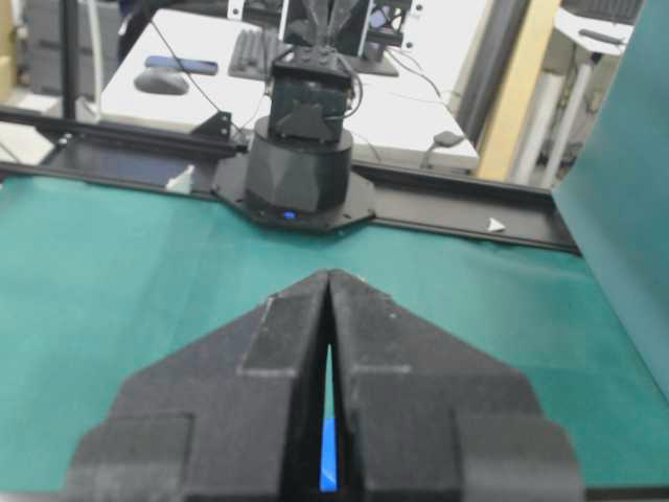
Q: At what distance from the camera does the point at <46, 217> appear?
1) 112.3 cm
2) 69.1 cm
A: 2
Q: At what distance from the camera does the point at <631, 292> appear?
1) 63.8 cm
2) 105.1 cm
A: 1
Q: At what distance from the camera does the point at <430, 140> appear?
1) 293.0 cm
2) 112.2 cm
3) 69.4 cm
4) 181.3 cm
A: 2
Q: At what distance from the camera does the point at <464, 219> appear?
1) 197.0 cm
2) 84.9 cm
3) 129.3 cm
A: 2
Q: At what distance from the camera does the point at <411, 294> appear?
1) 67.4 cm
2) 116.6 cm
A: 1
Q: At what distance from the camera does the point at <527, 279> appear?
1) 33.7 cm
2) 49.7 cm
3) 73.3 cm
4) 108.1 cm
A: 3
